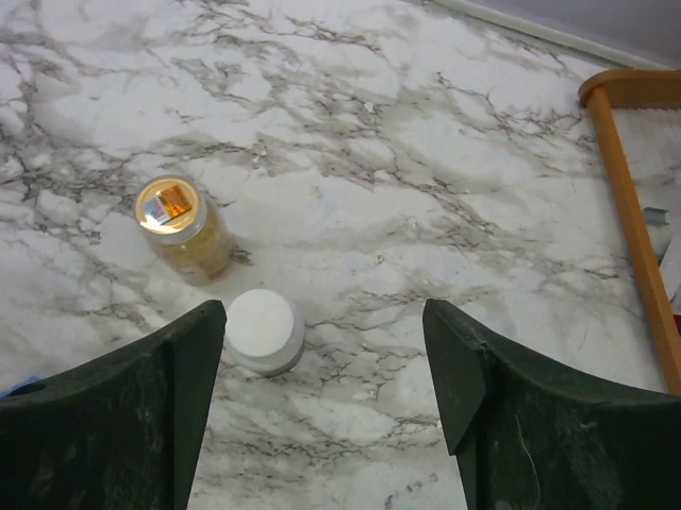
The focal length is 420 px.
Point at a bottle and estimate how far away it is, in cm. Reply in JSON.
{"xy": [181, 222], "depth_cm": 24.1}
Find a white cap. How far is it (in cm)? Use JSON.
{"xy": [266, 326], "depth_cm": 23.3}
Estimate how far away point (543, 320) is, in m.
0.34
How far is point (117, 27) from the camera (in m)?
0.40
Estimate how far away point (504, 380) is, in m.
0.08
